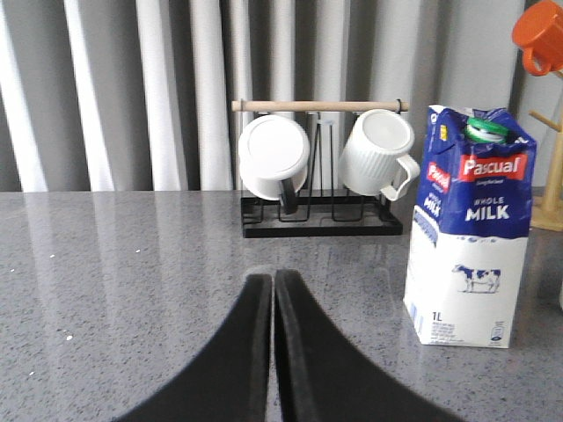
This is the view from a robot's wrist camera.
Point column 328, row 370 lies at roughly 69 millimetres from the camera.
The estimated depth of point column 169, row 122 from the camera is 739 millimetres.
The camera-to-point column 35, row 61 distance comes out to 697 millimetres.
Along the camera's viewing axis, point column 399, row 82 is 705 millimetres out.
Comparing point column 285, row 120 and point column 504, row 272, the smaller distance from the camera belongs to point column 504, row 272.
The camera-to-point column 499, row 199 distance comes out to 336 millimetres.
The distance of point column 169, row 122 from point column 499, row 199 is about 553 millimetres.
